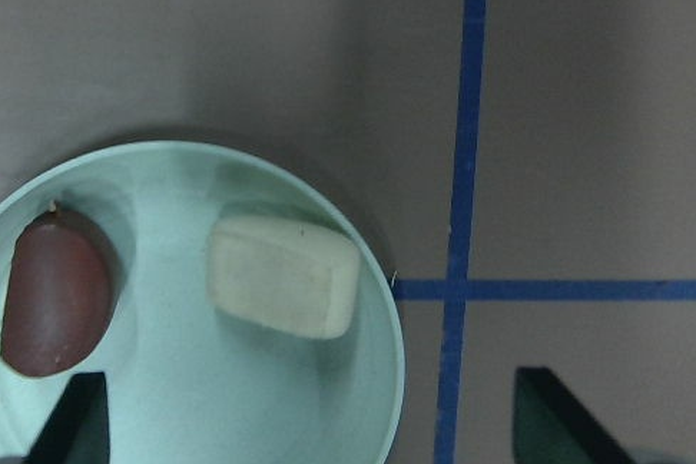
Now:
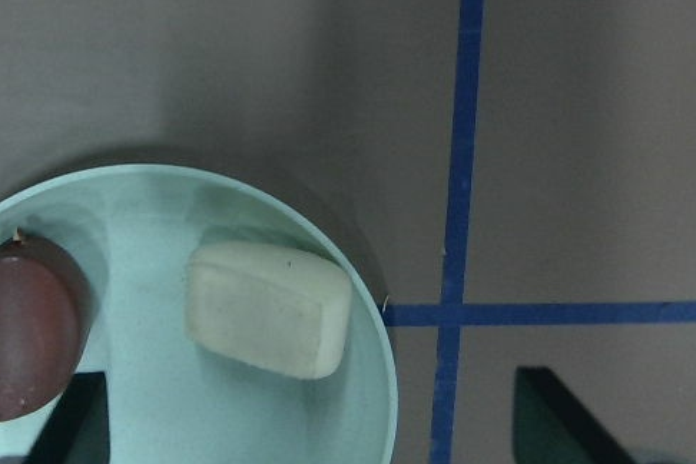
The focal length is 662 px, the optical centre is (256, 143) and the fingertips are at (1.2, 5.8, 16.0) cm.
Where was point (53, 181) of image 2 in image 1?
[87, 156]
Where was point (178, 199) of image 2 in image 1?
[200, 176]
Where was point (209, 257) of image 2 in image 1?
[229, 226]
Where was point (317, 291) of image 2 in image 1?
[327, 257]
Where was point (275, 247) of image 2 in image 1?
[290, 220]
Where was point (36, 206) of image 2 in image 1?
[70, 181]
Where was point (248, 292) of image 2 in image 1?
[264, 258]
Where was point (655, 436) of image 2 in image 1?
[656, 412]
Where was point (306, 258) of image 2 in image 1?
[318, 230]
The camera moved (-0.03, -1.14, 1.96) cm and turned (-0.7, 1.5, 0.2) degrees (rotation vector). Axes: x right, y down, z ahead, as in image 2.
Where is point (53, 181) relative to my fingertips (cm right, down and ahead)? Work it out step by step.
In image 1: (87, 156)
Lens distortion: small
With the camera's turn undone = (87, 156) rotated by (0.7, -1.5, -0.2) degrees = (68, 149)
Disparity in y = 149 - 181 = -32 px
Pixels from centre = 149 - 143 = 6 px
Depth = (focal length * move down - pixels from centre * move ahead) / disparity = (662 * (-1.14) - 6 * 1.96) / (-32) = (-754.68 - 11.76) / (-32) = -766.44 / (-32) = 24.0 cm
Right of the camera = (x - centre x) * depth / focal length = (53 - 256) * 24.0 / 662 = -7.4 cm
Down from the camera = (y - centre y) * depth / focal length = (181 - 143) * 24.0 / 662 = 1.4 cm
Offset = (right, down, depth) - fingertips = (-7.4, 1.4, 24.0) - (1.2, 5.8, 16.0) = (-8.6, -4.4, 8.0) cm
If I closed now, would that point be between the fingertips? no
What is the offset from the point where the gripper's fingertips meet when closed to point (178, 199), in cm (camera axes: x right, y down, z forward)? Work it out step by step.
In image 1: (200, 176)
Lens distortion: small
With the camera's turn undone = (200, 176) rotated by (0.7, -1.5, -0.2) degrees = (183, 168)
Disparity in y = 168 - 199 = -31 px
Pixels from centre = 168 - 143 = 25 px
Depth = (focal length * move down - pixels from centre * move ahead) / disparity = (662 * (-1.14) - 25 * 1.96) / (-31) = (-754.68 - 49) / (-31) = -803.68 / (-31) = 25.9 cm
Right of the camera = (x - centre x) * depth / focal length = (178 - 256) * 25.9 / 662 = -3.1 cm
Down from the camera = (y - centre y) * depth / focal length = (199 - 143) * 25.9 / 662 = 2.2 cm
Offset = (right, down, depth) - fingertips = (-3.1, 2.2, 25.9) - (1.2, 5.8, 16.0) = (-4.3, -3.6, 9.9) cm
If I closed now, would that point be between the fingertips? no
